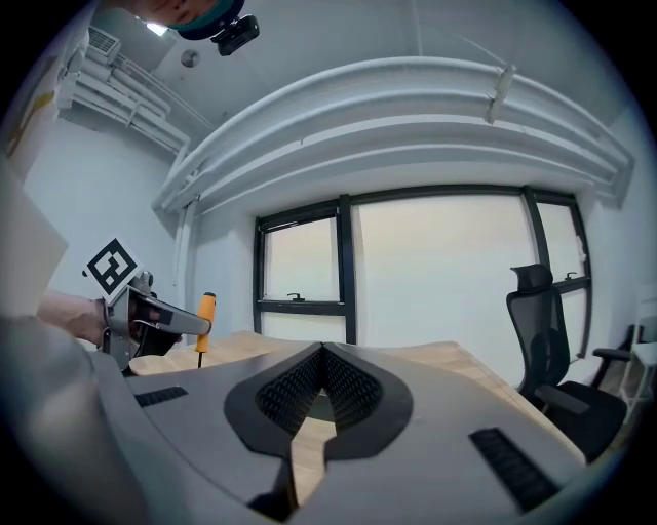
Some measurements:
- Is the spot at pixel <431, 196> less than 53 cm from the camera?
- No.
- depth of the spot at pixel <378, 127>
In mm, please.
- 719 mm.
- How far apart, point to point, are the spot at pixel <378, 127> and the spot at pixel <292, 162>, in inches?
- 24.8 in.
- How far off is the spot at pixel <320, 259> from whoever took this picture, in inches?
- 47.9 in.
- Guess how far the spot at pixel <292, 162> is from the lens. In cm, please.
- 99.9 cm.
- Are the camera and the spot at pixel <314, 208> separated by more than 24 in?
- Yes.
